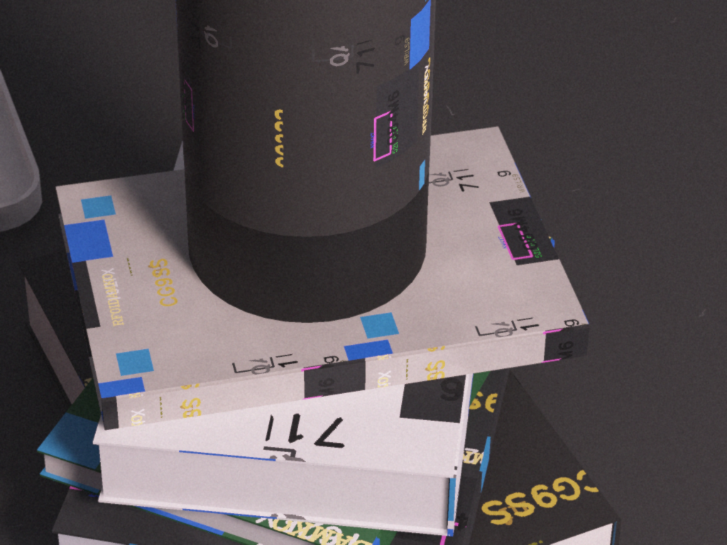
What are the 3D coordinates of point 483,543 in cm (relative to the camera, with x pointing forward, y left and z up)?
(83.8, -4.3, -9.8)

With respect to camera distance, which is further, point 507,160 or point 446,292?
point 507,160

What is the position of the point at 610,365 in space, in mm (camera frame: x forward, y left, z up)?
(961, -102, -39)

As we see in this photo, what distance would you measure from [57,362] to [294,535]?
7.07 inches

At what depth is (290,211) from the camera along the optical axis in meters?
0.79

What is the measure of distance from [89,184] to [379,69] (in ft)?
0.55

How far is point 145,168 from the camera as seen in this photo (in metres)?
1.06

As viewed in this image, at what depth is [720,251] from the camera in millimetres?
1017

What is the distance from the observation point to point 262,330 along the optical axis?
819 mm

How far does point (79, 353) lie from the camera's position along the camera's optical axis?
35.92 inches

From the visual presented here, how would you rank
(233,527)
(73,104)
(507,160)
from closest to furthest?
1. (233,527)
2. (507,160)
3. (73,104)

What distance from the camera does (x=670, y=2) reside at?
116.4 centimetres

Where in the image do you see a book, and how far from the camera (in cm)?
(246,360), 80.8 cm

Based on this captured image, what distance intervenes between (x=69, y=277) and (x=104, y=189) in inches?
3.12

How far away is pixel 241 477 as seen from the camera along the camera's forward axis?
2.632ft

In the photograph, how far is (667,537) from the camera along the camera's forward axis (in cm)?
88.8

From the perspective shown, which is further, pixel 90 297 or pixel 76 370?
pixel 76 370

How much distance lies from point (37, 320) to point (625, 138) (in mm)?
295
